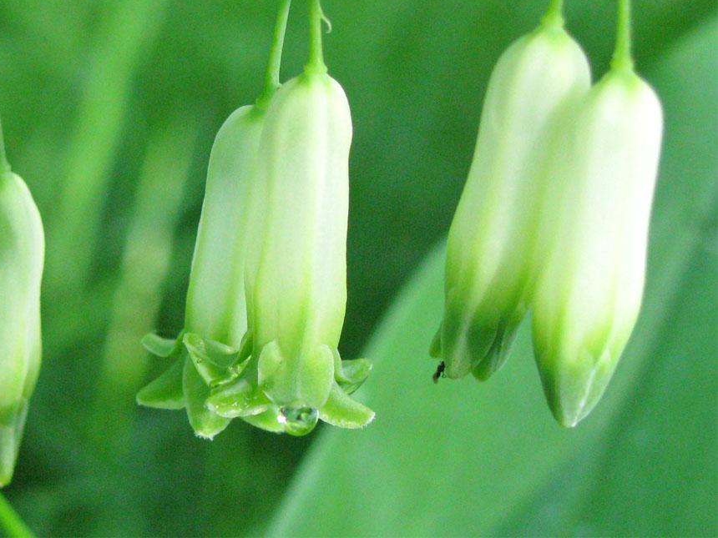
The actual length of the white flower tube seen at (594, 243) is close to 0.018 m.
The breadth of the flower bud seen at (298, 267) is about 0.005 m.
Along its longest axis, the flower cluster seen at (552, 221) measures 0.019 m.
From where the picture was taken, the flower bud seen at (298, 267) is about 0.071 m away.
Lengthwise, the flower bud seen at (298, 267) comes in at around 0.018 m.
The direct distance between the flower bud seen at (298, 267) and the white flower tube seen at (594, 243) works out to 0.015 m.
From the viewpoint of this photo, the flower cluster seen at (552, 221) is 0.070 m away.
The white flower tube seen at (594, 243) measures 0.005 m across.
